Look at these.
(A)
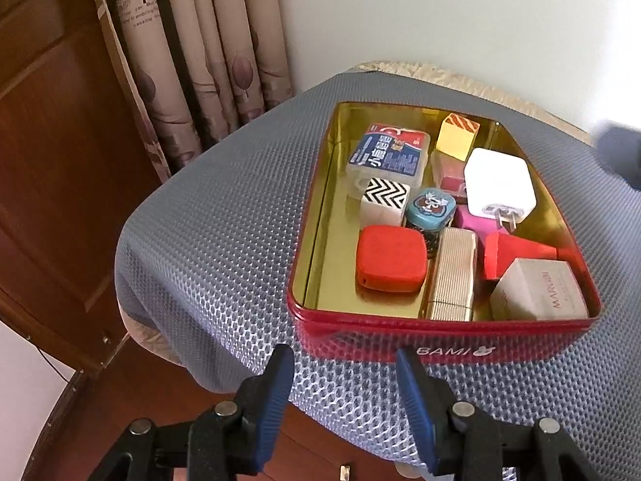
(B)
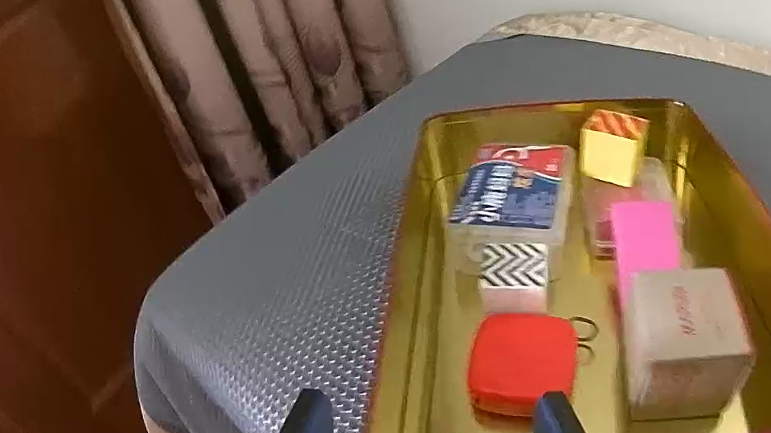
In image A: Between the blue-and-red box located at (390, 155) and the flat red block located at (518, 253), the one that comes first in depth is the flat red block.
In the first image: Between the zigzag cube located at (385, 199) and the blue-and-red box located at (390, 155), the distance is 5 centimeters.
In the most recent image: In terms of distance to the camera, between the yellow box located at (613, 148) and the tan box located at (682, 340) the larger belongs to the yellow box.
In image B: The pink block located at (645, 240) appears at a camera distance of 22 centimeters.
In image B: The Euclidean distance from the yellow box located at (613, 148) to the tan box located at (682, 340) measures 13 centimeters.
